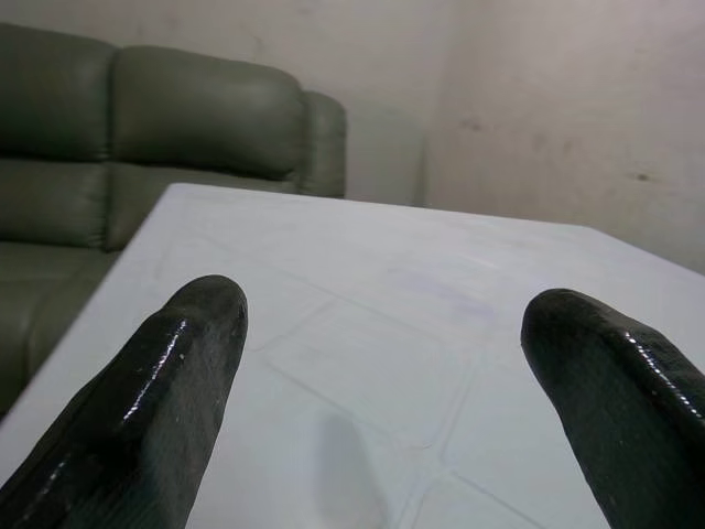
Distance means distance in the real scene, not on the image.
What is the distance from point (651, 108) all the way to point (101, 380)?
1080 mm

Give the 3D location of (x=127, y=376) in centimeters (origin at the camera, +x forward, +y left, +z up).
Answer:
(6.3, 3.3, -1.6)

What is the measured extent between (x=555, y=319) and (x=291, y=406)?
160 mm

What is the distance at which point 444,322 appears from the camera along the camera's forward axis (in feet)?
1.146

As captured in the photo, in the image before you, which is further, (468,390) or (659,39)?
(659,39)

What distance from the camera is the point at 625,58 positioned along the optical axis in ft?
3.058

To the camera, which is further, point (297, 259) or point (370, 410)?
point (297, 259)

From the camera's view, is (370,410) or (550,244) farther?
(550,244)

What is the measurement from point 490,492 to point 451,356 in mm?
115

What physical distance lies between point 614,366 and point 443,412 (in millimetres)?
175

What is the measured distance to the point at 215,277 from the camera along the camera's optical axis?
101 millimetres

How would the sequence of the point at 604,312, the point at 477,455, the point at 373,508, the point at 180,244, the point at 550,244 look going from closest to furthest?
the point at 604,312, the point at 373,508, the point at 477,455, the point at 180,244, the point at 550,244

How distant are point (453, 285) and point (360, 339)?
16.6 cm

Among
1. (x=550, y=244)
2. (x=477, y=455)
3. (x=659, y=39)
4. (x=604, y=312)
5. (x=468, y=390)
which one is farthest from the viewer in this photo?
(x=659, y=39)

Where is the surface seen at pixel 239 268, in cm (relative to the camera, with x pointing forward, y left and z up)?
(38.6, 10.2, -0.2)

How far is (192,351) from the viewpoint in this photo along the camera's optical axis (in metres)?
0.070

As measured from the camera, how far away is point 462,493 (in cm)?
18.5

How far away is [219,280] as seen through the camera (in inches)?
3.88

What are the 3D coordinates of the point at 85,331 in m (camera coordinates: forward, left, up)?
(0.252, 0.155, -0.037)

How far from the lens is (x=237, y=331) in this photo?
0.095 m

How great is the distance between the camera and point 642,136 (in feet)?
2.937

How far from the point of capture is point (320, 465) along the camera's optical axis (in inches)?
7.34

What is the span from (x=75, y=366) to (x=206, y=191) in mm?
461
